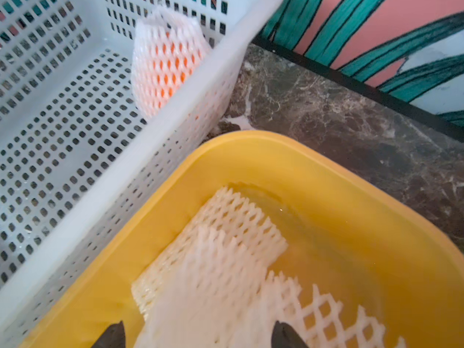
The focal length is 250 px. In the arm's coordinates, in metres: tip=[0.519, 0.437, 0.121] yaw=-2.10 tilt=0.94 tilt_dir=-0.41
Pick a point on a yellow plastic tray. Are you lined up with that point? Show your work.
Yellow plastic tray: pixel (443, 326)
Where the gripper would land if lowered straight down: (217, 332)
Error right in the picture ≈ 0.110 m
Error up in the picture ≈ 0.003 m
Picture right, in the arm's axes = (cos(yaw), sin(yaw)) = (cos(-2.10), sin(-2.10)) = (-0.505, -0.863)
Picture up, in the arm's axes = (-sin(yaw), cos(yaw)) = (0.863, -0.505)
Move = error right * picture right + error up * picture up = 0.110 * (-0.505, -0.863) + 0.003 * (0.863, -0.505) = (-0.053, -0.096) m
Goal = tip + move = (0.519, 0.437) + (-0.053, -0.096) = (0.466, 0.341) m
Length of the move = sqrt((-0.053)^2 + (-0.096)^2) = 0.110 m
Lined up (within 0.02 m)? 0.110 >= 0.02, so no
